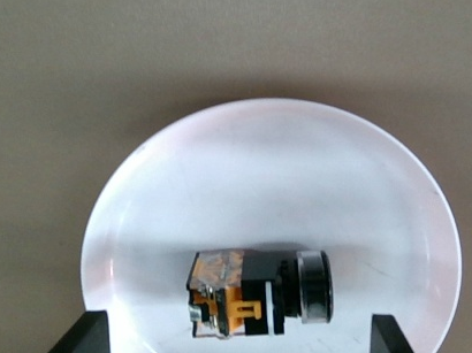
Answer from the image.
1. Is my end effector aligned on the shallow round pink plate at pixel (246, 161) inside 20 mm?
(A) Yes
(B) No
B
